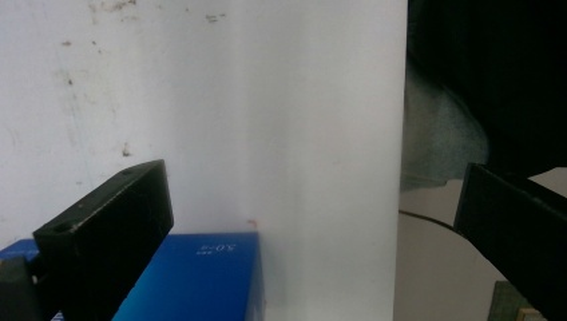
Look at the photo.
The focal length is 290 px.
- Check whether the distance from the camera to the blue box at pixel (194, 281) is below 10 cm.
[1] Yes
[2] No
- [2] No
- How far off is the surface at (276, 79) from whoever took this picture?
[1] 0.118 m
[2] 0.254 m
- [2] 0.254 m
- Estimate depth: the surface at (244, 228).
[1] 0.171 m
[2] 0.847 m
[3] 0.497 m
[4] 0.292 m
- [4] 0.292 m
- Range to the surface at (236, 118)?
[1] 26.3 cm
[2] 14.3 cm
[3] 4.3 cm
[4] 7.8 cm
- [1] 26.3 cm
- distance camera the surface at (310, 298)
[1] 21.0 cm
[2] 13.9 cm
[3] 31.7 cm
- [3] 31.7 cm
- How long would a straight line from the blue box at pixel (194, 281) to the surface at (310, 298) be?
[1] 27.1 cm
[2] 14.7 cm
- [2] 14.7 cm
